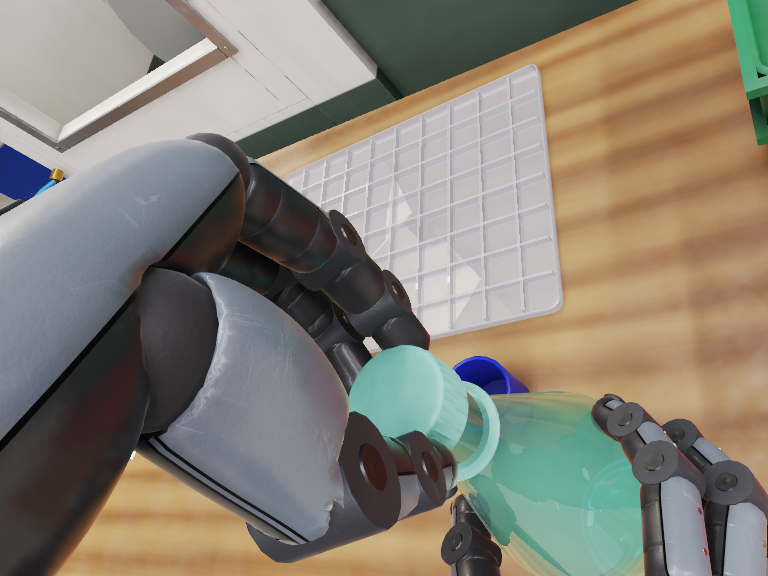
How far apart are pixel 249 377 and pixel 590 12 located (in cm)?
91.4

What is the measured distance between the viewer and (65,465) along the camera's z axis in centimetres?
6.3

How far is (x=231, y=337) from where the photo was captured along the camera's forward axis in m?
0.09

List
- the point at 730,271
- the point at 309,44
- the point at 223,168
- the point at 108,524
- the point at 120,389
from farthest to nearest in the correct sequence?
the point at 309,44
the point at 108,524
the point at 730,271
the point at 223,168
the point at 120,389

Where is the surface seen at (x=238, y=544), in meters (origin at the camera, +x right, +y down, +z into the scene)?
(-0.154, 0.272, 0.641)

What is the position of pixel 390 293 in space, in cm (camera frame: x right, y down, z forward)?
(0.2, 0.2, 17.8)

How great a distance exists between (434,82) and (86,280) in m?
0.99

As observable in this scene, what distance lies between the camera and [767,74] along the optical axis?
0.33 meters

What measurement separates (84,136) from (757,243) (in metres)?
1.17

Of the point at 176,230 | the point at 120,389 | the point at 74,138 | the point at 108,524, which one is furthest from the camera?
the point at 74,138

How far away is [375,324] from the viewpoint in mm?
182

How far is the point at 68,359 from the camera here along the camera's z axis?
0.216 ft

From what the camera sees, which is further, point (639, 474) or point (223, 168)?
point (639, 474)

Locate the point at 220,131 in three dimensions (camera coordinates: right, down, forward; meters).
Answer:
(-0.308, -0.295, 1.139)

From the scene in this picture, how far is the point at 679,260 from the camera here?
19.38 inches

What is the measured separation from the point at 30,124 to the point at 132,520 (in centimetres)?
83.4

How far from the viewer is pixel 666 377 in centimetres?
46.0

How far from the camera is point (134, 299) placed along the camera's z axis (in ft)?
0.26

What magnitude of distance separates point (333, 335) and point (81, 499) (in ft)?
0.41

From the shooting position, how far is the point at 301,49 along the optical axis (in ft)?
3.08

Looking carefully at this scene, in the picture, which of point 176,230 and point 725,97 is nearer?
point 176,230

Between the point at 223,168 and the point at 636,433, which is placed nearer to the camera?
the point at 223,168

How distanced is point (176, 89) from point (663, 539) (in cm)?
106.0
